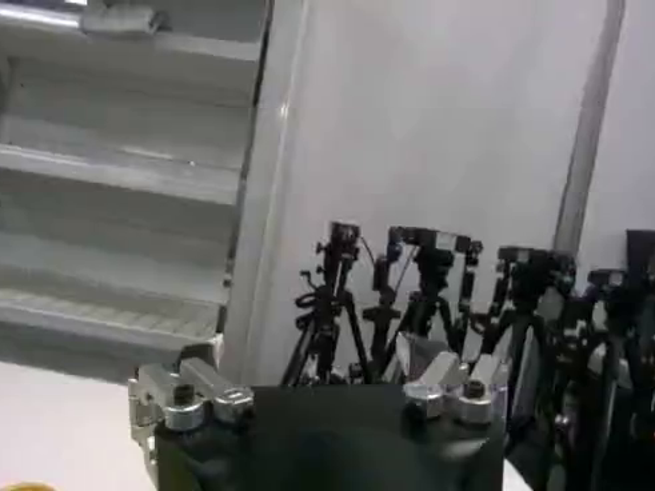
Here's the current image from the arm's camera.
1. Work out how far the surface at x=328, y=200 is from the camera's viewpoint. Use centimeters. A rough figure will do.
~155 centimeters
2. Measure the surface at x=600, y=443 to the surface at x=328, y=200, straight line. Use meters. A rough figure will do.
~1.04 meters
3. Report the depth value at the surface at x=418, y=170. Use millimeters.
~1580 millimeters
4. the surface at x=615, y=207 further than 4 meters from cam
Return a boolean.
false
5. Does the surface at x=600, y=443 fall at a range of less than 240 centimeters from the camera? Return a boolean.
true
